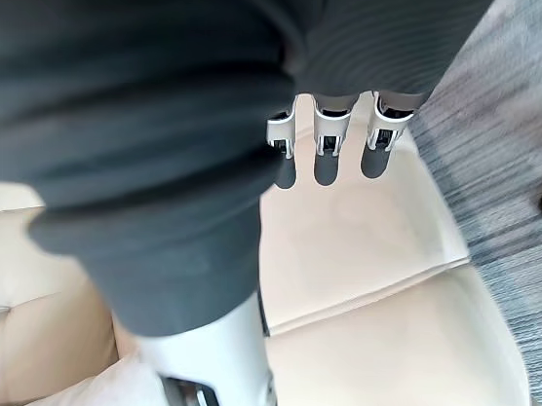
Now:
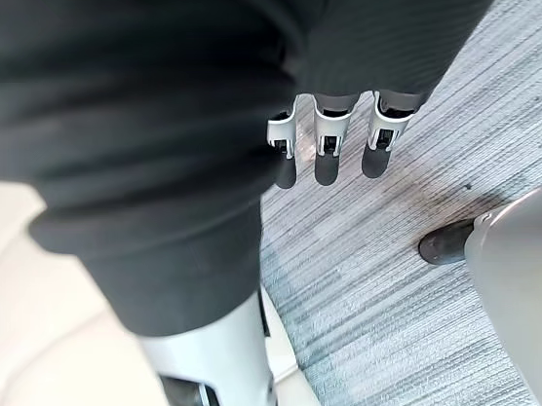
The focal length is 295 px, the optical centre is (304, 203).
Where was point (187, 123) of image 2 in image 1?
on the gripper
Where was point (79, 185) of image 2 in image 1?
on the gripper
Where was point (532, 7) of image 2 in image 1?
out of view
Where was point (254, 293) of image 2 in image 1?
on the gripper
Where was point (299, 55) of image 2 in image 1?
on the gripper
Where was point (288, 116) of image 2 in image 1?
on the gripper
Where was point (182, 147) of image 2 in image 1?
on the gripper
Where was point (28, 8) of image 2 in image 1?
on the gripper
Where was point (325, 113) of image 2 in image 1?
on the gripper
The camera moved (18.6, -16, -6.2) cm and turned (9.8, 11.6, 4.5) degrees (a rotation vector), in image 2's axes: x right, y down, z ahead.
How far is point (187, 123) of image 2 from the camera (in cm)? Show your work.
Match in image 1: it moves with the camera, so can't triangulate
Depth by eye ≈ 4.7 cm
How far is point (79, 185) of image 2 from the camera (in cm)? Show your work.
Match in image 1: it moves with the camera, so can't triangulate
Depth by eye ≈ 4.5 cm
